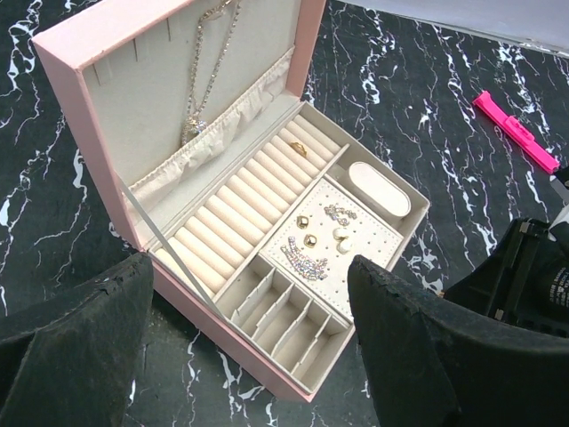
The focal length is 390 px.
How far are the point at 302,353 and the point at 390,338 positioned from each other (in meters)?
0.231

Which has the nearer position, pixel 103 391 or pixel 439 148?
pixel 103 391

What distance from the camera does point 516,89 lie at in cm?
67.4

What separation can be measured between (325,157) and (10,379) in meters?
0.357

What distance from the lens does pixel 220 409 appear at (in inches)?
13.12

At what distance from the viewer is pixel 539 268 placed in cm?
34.2

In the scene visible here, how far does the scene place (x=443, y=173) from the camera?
0.538 m

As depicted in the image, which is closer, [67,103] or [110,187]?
[67,103]

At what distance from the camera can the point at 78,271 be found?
1.112ft

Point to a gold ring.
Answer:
[299,149]

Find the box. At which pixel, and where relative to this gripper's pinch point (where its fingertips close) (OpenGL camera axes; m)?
(90, 108), offset (-0.072, 0.066, -0.015)

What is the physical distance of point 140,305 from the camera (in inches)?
5.12

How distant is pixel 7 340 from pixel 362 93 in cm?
54.8

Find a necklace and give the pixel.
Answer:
(193,127)

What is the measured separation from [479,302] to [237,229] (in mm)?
247

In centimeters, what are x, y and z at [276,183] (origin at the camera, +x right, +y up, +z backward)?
(-0.9, 2.8, -36.4)

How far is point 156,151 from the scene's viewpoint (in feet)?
0.863

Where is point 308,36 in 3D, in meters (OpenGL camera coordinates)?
(0.021, 0.158, -0.344)

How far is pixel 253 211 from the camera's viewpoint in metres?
0.345

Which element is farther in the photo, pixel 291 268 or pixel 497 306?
pixel 497 306
